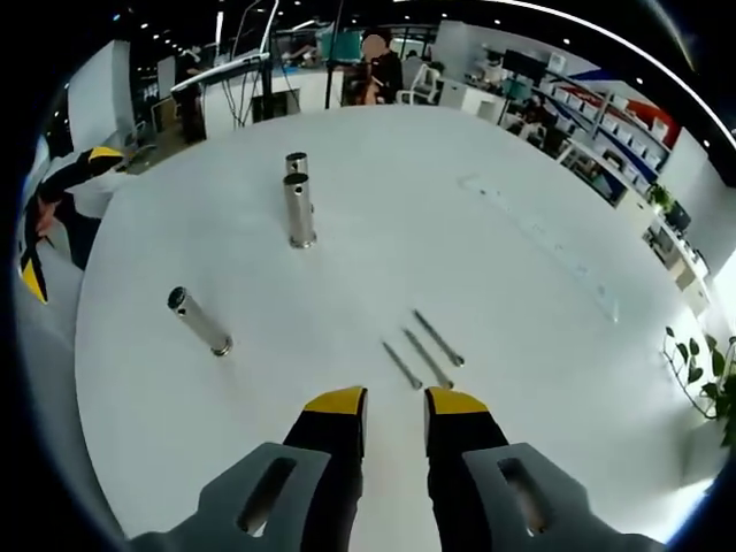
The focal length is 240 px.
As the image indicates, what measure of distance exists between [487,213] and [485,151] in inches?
10.86

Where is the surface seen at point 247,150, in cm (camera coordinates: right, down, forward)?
(-22.7, -22.0, 32.0)

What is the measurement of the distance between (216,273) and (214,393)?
102 mm

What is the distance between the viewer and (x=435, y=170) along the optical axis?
1.070 ft

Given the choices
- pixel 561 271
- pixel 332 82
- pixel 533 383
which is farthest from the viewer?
pixel 332 82

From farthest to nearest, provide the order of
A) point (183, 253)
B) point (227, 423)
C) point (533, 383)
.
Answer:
point (183, 253)
point (533, 383)
point (227, 423)

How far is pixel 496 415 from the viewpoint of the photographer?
133 millimetres

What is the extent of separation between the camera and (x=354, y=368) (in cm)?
14.5

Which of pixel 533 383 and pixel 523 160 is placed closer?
pixel 533 383

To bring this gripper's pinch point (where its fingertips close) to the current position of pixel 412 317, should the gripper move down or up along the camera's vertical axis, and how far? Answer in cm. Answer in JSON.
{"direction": "up", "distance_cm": 3.6}

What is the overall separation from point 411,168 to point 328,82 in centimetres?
169.0

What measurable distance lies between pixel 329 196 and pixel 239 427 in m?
0.233

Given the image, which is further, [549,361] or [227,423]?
[549,361]

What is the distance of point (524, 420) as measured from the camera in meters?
0.130

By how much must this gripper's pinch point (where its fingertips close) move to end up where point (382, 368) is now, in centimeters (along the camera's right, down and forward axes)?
(-0.5, -0.7, 2.2)

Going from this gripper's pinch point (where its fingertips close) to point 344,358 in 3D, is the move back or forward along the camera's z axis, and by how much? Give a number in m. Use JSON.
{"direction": "forward", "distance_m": 0.023}

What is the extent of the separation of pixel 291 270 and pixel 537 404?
21.7 centimetres

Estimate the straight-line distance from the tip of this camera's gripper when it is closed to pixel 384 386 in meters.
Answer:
0.015

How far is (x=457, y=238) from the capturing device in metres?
0.234

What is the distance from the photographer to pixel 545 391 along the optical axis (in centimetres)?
14.4

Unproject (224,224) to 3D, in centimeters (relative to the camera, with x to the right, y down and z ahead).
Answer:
(-16.2, -5.8, 20.7)

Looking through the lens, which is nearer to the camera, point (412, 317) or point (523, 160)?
point (412, 317)

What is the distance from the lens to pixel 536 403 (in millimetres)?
139

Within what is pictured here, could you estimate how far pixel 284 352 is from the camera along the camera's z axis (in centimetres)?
14.4

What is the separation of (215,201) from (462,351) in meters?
0.300

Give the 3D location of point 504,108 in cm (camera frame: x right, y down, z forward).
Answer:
(175.1, -250.2, 255.6)

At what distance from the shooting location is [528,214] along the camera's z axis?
0.297 m
